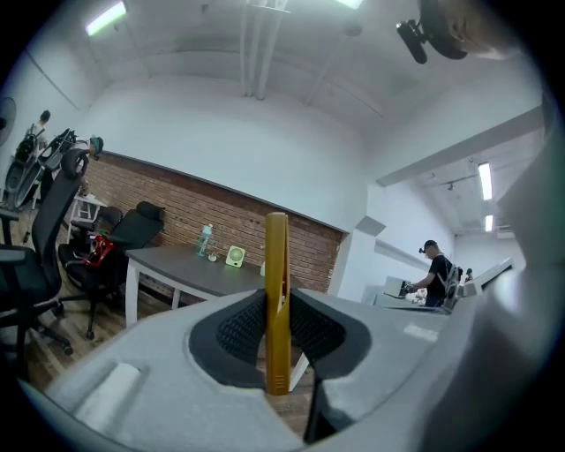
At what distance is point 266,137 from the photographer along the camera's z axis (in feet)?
4.542

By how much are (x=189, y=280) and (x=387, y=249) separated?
2.425 m

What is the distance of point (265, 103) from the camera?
56.37 inches

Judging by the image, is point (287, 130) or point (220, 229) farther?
point (287, 130)

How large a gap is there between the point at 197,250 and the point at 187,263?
1.005 ft

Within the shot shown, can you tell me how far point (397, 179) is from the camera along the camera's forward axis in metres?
1.295

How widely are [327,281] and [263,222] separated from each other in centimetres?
106.7

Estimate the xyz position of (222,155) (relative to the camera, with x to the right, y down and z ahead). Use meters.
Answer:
(-0.618, -0.723, 1.252)

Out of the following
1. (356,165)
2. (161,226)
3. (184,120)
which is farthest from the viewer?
(356,165)

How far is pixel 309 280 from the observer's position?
147.9 cm

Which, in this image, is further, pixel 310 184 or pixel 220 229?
pixel 310 184

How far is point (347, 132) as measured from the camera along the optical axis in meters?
1.710

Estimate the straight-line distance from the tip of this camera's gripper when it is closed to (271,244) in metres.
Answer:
0.040

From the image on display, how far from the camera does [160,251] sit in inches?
26.77

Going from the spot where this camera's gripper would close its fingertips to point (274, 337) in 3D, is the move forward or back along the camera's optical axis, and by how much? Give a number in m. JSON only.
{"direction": "back", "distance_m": 0.018}

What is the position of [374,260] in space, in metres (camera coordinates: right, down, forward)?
(1.341, 0.525, 1.635)

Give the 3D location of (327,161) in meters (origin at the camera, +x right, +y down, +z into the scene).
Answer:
(0.598, -0.788, 1.544)

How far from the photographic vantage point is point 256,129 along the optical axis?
1.366 meters

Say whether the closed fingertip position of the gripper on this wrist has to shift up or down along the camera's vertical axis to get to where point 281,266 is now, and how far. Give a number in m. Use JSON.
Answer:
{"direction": "up", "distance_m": 0.019}

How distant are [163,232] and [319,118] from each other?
248.5 cm

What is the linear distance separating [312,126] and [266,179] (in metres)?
1.066

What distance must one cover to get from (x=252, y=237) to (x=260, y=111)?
158.7cm

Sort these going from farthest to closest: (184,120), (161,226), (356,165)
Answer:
(356,165)
(184,120)
(161,226)

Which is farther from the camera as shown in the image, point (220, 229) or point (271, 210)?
point (271, 210)

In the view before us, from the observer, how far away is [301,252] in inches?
58.71

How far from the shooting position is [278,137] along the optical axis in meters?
1.420

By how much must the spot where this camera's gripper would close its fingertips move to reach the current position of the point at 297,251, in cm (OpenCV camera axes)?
(17.7, 25.3, 137.0)
